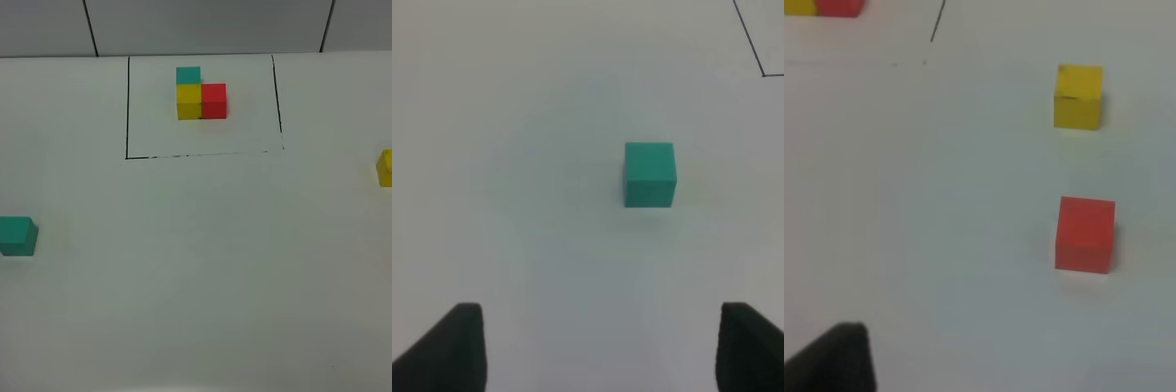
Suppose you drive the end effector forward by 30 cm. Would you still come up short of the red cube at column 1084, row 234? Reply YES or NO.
NO
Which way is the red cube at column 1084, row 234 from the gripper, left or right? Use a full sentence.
The red cube at column 1084, row 234 is positioned to the gripper's right.
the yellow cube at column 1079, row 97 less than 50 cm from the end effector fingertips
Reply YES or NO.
YES
